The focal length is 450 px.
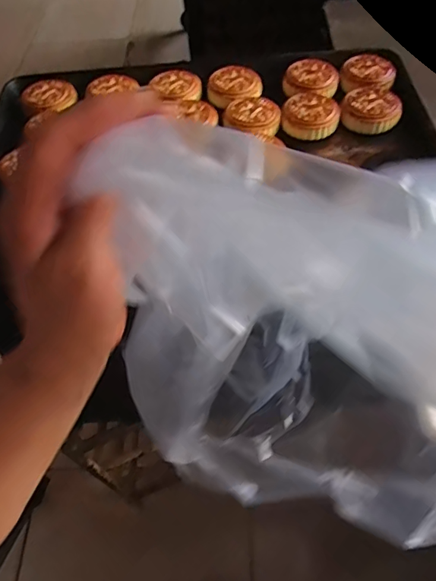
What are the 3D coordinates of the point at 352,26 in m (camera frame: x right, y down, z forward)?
(0.387, -0.760, 1.307)

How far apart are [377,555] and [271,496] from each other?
78.9 centimetres

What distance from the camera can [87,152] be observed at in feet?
0.64

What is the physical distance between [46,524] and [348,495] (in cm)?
105.7

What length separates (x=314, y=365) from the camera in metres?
0.52

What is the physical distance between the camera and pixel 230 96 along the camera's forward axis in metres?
0.65

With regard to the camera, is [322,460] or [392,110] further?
[392,110]

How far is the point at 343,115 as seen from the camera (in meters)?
0.62

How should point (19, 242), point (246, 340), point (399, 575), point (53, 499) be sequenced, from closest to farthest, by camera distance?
point (19, 242) → point (246, 340) → point (399, 575) → point (53, 499)

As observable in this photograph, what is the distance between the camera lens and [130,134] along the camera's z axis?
19.9 cm

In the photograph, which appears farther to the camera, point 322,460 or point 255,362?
point 322,460

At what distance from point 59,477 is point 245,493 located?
923mm

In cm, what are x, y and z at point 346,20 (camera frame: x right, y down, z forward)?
(37.1, -78.2, 131.6)

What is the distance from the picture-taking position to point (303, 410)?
53.0cm

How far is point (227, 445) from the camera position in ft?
1.84

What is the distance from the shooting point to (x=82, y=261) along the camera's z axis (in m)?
0.20

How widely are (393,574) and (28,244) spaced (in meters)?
1.27

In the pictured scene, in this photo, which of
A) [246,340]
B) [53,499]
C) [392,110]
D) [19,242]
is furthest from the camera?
[53,499]

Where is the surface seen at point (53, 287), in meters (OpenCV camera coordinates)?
(-0.076, -0.002, 0.209)

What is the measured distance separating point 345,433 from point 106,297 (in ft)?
1.30

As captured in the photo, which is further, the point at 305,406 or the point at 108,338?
the point at 305,406

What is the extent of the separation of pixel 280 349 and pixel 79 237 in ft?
0.81

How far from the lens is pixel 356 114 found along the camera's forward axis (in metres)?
0.61
